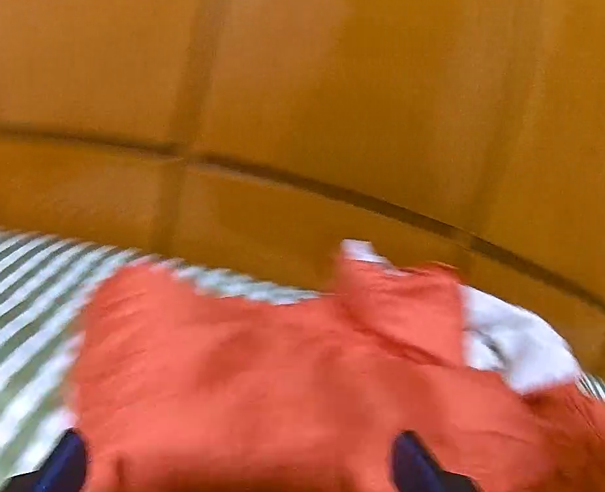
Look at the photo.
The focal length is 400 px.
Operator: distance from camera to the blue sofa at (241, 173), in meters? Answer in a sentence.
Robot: I don't see any blue sofa in this image.
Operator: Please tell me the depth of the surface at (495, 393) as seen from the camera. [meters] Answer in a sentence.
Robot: The distance between the lens and the surface at (495, 393) is 0.257 metres.
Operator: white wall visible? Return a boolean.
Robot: false
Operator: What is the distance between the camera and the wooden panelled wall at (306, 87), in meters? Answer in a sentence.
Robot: Measured from the camera, the wooden panelled wall at (306, 87) is 0.424 metres away.
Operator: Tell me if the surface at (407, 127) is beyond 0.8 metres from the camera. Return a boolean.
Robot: false
